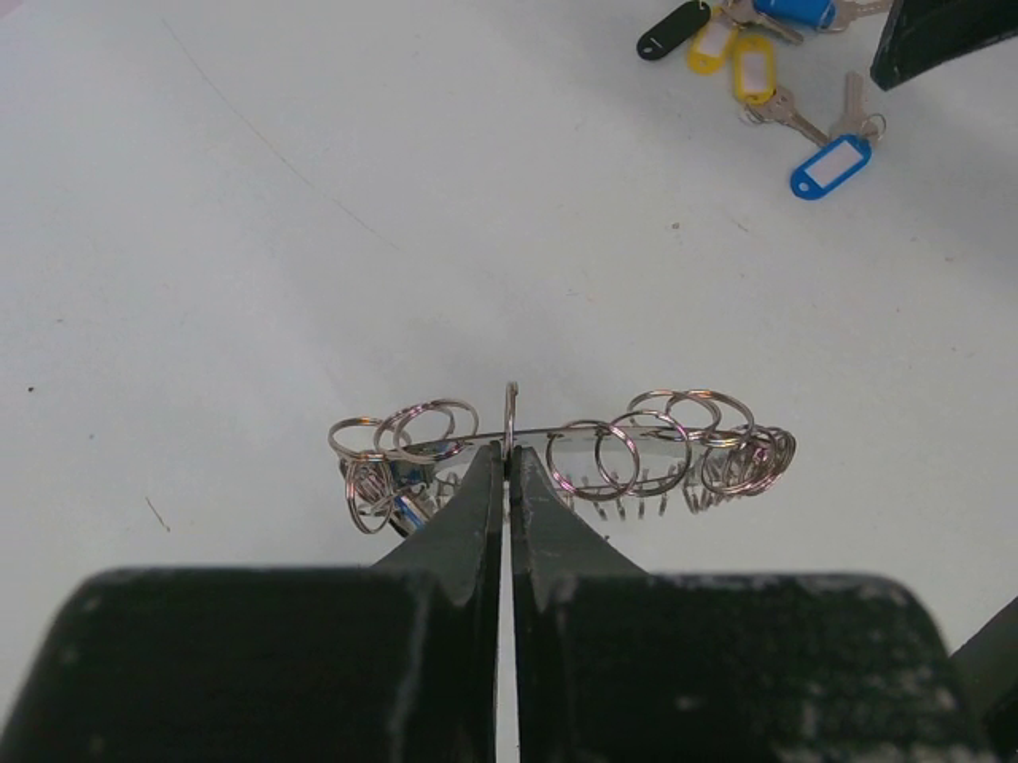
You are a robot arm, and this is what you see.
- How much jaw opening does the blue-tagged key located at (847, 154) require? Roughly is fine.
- Roughly 2 centimeters.
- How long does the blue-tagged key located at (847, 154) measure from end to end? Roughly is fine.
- About 5 centimeters.
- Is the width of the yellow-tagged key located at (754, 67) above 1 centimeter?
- yes
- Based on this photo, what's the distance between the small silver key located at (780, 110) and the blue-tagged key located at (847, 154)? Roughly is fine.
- That's roughly 5 centimeters.
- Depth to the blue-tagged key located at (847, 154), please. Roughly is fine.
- Roughly 35 centimeters.
